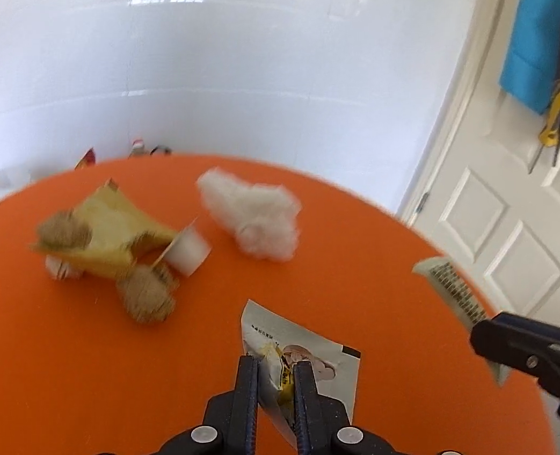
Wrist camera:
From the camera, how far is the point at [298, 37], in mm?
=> The point at [298, 37] sits about 762 mm away.
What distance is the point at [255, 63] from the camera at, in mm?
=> 799 mm or so.
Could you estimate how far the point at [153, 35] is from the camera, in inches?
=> It's roughly 28.2 in from the lens.
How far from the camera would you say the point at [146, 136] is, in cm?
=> About 89.8 cm.
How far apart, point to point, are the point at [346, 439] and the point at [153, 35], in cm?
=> ~91.7 cm
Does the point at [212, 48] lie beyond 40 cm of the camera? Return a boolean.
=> True
